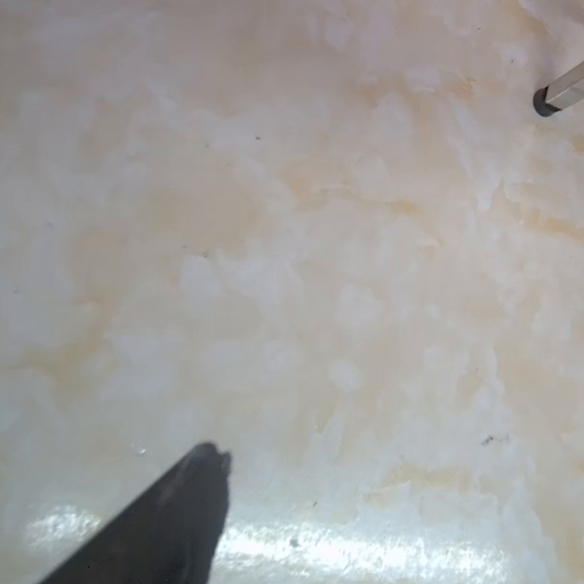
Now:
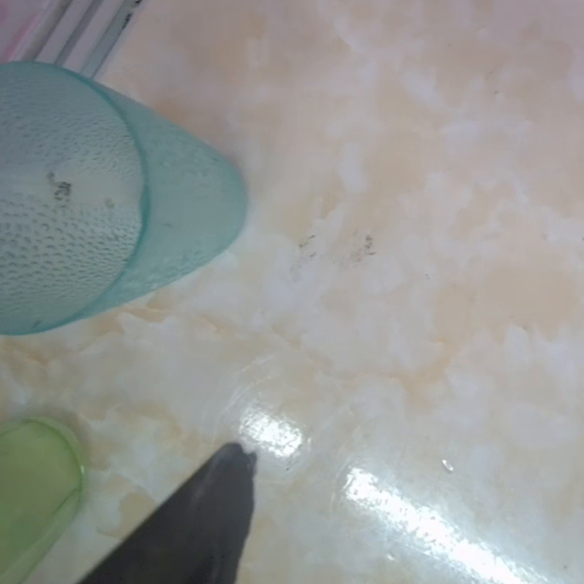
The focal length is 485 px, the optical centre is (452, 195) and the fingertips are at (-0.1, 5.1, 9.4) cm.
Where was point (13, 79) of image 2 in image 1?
out of view
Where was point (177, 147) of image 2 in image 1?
out of view
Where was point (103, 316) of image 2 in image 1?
out of view
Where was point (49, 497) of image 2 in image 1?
out of view
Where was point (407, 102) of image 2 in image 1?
out of view
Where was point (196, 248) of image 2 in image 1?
out of view
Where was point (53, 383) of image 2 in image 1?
out of view
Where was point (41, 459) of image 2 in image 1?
out of view
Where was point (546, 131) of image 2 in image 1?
[181, 21]
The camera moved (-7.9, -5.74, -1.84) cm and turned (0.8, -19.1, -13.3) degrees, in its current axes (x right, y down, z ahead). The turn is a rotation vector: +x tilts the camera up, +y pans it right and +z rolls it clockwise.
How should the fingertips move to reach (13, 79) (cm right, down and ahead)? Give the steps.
In image 1: out of view, so can't triangulate
Depth by eye ≈ 15.0 cm
Right of the camera ≈ -13.6 cm
Down from the camera ≈ -3.4 cm
From the fingertips = (right, down, depth) - fingertips = (-13.6, -3.4, 15.0) - (-0.1, 5.1, 9.4) = (-13.5, -8.5, 5.6) cm
Between the fingers? no
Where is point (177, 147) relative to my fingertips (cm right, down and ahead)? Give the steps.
In image 1: out of view, so can't triangulate
Depth by eye ≈ 18.1 cm
Right of the camera = (x - centre x) · depth / focal length = (177 - 452) · 18.1 / 485 = -10.3 cm
Down from the camera = (y - centre y) · depth / focal length = (147 - 195) · 18.1 / 485 = -1.8 cm
From the fingertips = (right, down, depth) - fingertips = (-10.3, -1.8, 18.1) - (-0.1, 5.1, 9.4) = (-10.2, -6.9, 8.7) cm
Between the fingers? no
